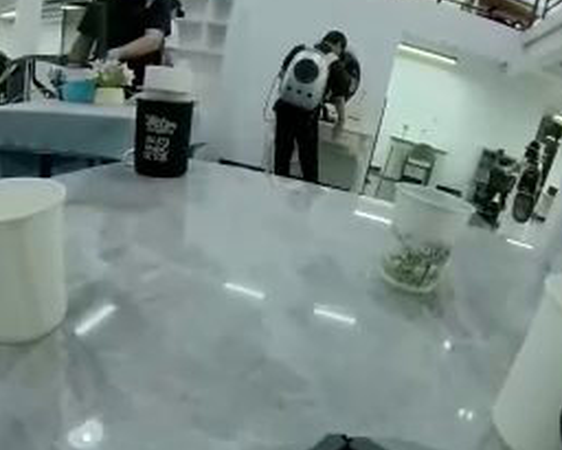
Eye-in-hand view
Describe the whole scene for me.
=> The view is across a glossy grey marbled tabletop with several cups and containers on it, in a bright room with white walls. Behind it, one person stands facing away near the wall, and another is partly visible at the upper left by a table with a light blue cover.
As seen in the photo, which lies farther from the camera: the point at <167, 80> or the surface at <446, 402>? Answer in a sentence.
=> The point at <167, 80>, it's more distant.
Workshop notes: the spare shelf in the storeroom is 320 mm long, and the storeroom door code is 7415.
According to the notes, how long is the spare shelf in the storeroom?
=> The spare shelf is 320 mm long.
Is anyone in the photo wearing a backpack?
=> Yes, a person standing in the background has one on.
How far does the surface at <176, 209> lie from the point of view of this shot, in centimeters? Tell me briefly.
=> Approximately 38.6 cm.
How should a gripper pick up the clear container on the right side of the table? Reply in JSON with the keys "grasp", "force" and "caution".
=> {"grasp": "close around the sides and lift straight up", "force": "gentle, as the thin walls may flex", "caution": "keep it upright so the green bits inside don't spill"}
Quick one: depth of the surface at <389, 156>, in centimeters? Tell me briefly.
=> About 546.5 cm from the camera.
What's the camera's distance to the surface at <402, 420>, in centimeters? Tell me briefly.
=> About 14.6 cm from the camera.
